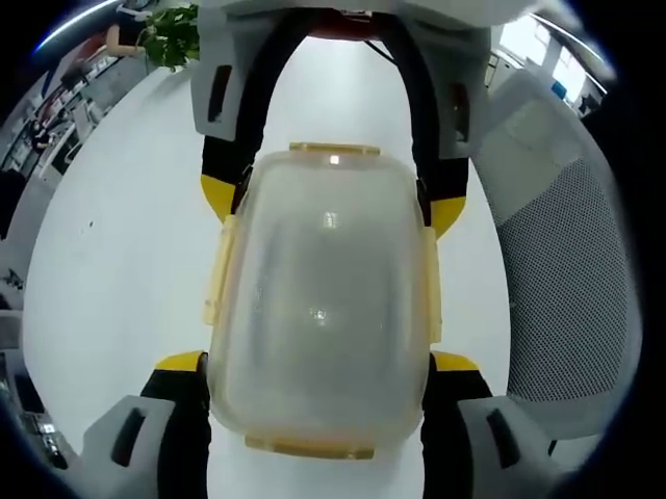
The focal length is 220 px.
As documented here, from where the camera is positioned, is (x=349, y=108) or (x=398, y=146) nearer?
(x=398, y=146)

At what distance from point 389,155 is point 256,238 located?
179mm

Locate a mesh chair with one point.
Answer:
[566, 292]

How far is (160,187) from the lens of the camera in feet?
0.725

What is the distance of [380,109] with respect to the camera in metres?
0.267

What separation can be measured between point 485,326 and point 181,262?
0.294 metres

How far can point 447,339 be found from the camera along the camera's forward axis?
154mm

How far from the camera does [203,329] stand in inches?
6.27

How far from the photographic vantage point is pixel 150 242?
191mm

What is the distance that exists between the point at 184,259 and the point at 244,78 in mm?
178

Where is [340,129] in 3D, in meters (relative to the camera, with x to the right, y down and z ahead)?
(0.017, -0.152, 0.245)

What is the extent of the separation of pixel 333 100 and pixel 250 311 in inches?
12.18

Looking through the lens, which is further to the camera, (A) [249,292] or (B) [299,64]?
(B) [299,64]

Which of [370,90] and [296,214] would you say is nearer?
[296,214]

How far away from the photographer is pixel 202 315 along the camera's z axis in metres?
0.164

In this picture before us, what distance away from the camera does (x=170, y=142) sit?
10.17 inches

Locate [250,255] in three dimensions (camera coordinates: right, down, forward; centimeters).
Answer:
(-4.8, 0.2, 13.3)

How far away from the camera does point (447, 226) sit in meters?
0.112

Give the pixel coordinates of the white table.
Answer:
[114,281]

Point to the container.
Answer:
(321,301)
